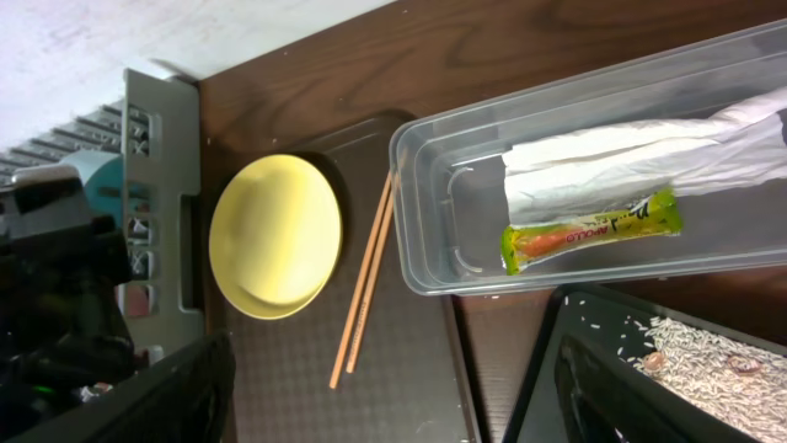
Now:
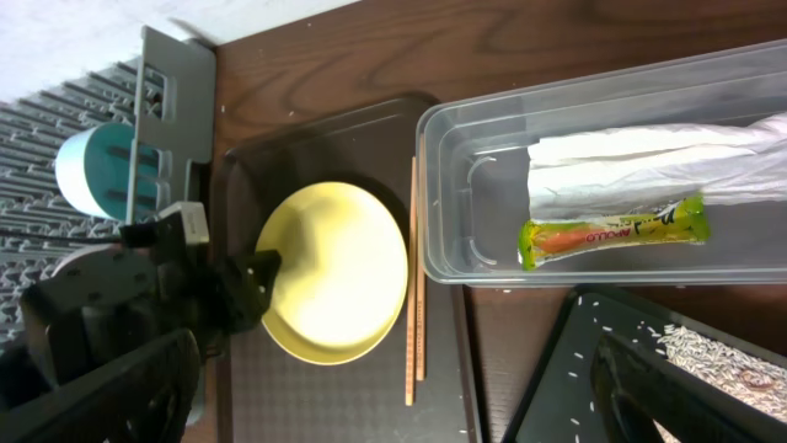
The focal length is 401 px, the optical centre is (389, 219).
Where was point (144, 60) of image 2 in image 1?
[128, 102]
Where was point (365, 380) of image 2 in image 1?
[365, 397]
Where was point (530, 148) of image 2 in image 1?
[504, 155]
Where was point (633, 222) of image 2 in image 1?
[609, 219]
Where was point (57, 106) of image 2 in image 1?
[48, 152]
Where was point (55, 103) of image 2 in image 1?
[46, 150]
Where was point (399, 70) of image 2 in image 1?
[374, 90]
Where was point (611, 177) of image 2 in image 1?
[584, 177]
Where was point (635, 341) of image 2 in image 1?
[623, 336]
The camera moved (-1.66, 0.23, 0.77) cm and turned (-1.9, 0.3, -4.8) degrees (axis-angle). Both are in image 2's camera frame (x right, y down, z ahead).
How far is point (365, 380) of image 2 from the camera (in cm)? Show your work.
Match in image 1: (365, 397)
Lens distortion: small
With the camera's turn undone = (365, 397) rotated by (1.9, -0.3, 4.8) degrees = (349, 379)
Shift in x = 349 - 365 = -16 px
Pixels from centre = 349 - 389 = -40 px
Depth = (focal length * move right - pixels from centre * move ahead) / shift = (401 * (-1.66) - (-40) * 0.77) / (-16) = (-665.66 - (-30.8)) / (-16) = -634.86 / (-16) = 39.7 cm
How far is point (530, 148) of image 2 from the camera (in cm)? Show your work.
Match in image 1: (504, 155)
Lens distortion: small
With the camera's turn undone = (504, 155) rotated by (1.9, -0.3, 4.8) degrees = (508, 151)
Shift in x = 508 - 530 = -22 px
Pixels from centre = 508 - 389 = 119 px
Depth = (focal length * move right - pixels from centre * move ahead) / shift = (401 * (-1.66) - 119 * 0.77) / (-22) = (-665.66 - 91.63) / (-22) = -757.29 / (-22) = 34.4 cm
